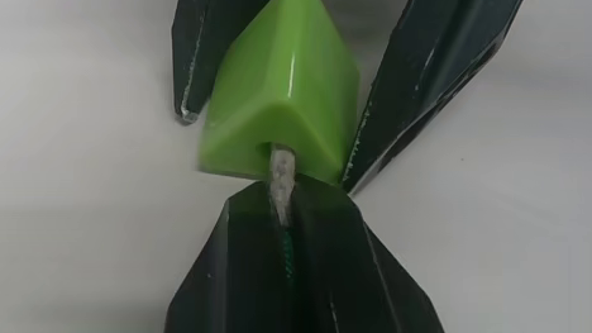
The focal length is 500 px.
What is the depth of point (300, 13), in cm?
10.0
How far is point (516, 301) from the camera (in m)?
0.09
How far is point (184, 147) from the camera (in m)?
0.11
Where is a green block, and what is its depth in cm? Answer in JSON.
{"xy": [287, 81], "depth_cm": 9.1}
